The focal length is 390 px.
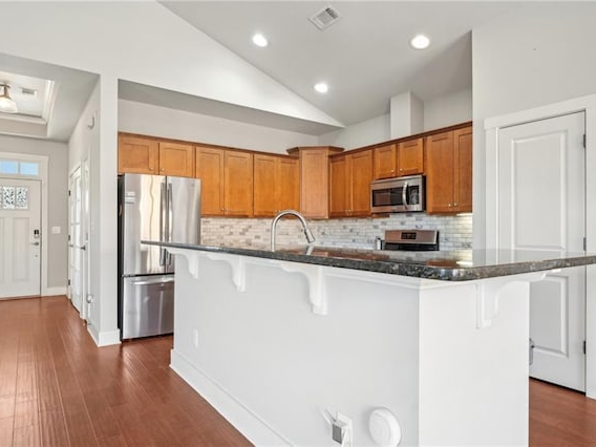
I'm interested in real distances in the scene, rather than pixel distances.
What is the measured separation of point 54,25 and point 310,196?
3661mm

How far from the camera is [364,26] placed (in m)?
3.87

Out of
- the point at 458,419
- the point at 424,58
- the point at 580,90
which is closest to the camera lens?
the point at 458,419

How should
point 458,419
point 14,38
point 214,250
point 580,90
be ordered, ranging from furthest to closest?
point 14,38 > point 580,90 > point 214,250 > point 458,419

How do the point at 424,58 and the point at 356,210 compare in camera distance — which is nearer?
the point at 424,58

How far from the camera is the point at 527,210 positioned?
126 inches

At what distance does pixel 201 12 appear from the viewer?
418 cm

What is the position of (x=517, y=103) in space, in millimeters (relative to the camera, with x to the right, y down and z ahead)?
(1791, -980, 3228)

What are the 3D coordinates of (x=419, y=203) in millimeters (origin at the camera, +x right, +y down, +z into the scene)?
(1379, -233, 4485)

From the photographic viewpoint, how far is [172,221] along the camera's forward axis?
4.35m

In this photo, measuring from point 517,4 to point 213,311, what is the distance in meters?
3.35

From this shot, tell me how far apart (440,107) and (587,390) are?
10.9 ft

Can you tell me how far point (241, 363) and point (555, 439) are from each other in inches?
71.3

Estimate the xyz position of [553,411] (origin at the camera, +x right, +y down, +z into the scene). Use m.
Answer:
(1.65, 1.22, 2.57)

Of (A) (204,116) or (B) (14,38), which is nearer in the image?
(B) (14,38)

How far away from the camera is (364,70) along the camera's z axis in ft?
15.1

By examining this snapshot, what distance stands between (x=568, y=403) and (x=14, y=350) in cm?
464

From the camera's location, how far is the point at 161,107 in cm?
510

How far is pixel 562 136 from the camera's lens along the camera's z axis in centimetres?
298

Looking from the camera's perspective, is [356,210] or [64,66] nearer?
[64,66]

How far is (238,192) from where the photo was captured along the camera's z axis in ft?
17.6

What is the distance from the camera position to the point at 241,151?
540 centimetres

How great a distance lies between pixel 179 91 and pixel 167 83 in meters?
0.16
